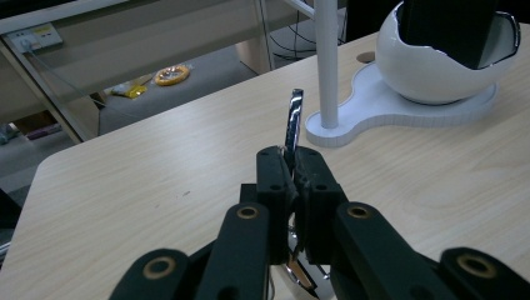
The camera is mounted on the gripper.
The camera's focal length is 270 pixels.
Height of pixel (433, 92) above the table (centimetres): 5
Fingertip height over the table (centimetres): 13
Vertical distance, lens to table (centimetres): 21
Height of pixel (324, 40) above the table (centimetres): 12
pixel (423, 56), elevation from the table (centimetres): 9
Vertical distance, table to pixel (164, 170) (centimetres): 0
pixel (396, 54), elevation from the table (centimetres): 8
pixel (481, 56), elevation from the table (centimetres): 5
